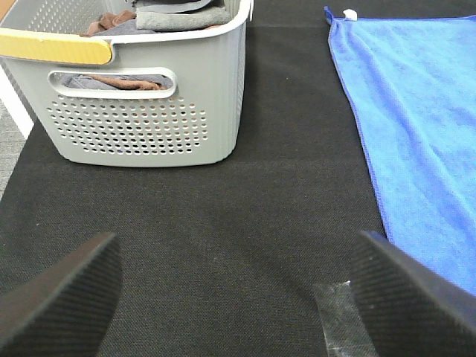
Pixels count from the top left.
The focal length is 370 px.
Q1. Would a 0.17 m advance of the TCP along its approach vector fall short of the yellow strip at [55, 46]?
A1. Yes.

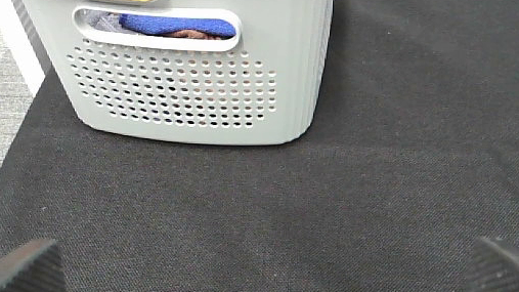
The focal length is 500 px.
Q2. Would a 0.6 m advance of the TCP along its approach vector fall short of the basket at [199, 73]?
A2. No.

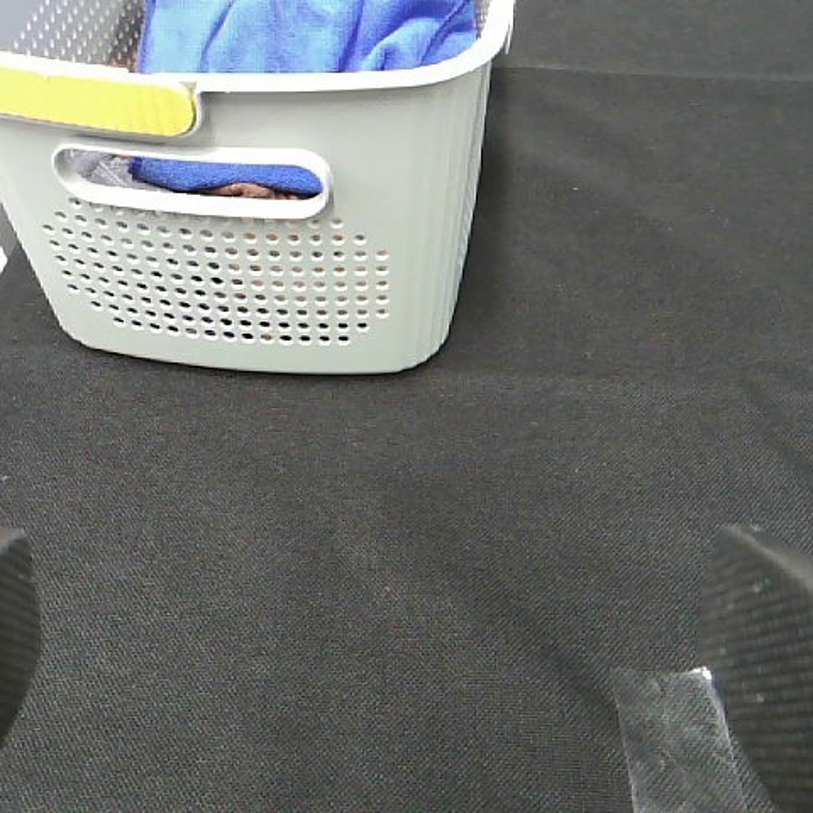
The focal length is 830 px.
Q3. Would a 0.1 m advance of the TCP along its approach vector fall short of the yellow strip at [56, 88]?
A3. Yes.

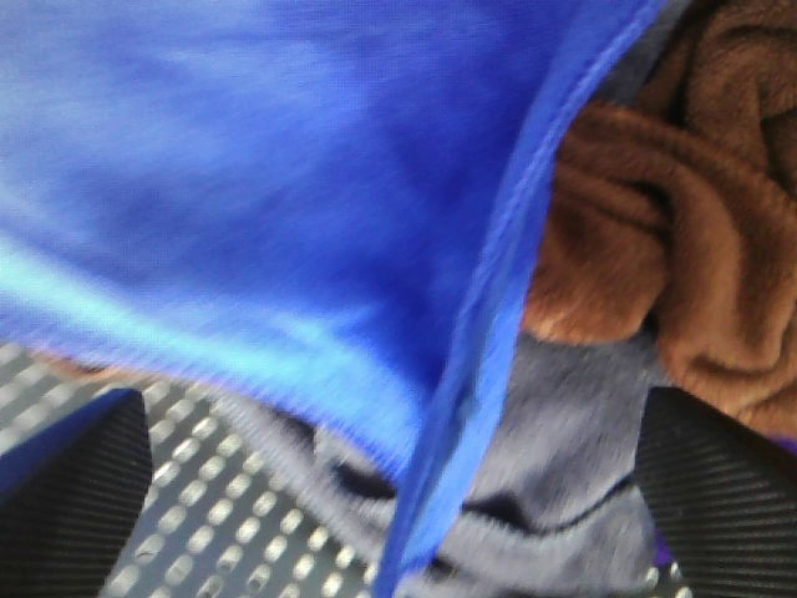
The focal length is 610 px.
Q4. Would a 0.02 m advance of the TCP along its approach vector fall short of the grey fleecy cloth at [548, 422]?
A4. Yes.

